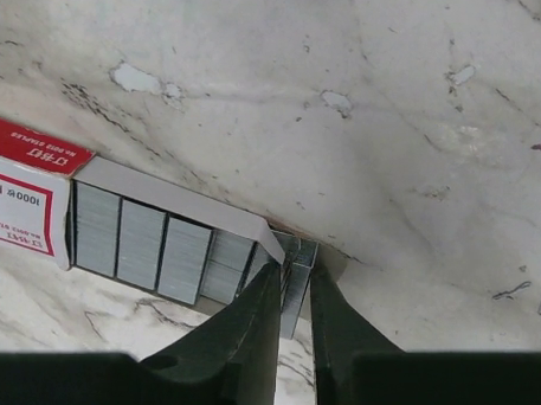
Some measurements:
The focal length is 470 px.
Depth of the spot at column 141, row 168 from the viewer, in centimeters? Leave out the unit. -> 14.5
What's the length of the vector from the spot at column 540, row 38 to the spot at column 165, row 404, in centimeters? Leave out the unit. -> 10.4
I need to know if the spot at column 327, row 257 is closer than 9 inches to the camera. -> Yes
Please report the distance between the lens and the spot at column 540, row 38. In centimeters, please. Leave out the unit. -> 9.8
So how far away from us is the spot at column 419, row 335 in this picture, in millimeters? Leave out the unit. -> 155
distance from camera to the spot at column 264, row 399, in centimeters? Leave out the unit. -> 10.4
